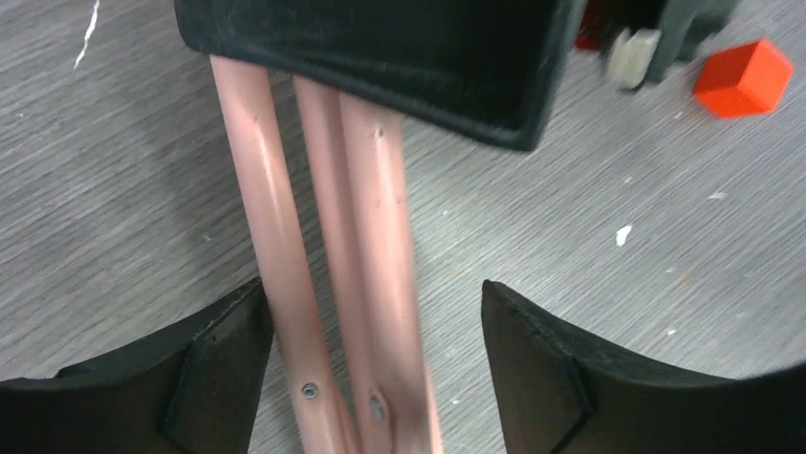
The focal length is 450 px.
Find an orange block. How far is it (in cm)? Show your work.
Location: (746, 72)
Edges: (734, 49), (753, 114)
Span in pixels = sqrt((753 - 734)^2 + (114 - 49)^2) = 68 px
Real span ≈ 3.3 cm
Depth = focal length * real span / span in pixels = 450 * 3.3 / 68 = 21.8 cm
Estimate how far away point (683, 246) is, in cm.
23.6
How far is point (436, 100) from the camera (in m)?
0.077
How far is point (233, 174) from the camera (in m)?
0.170
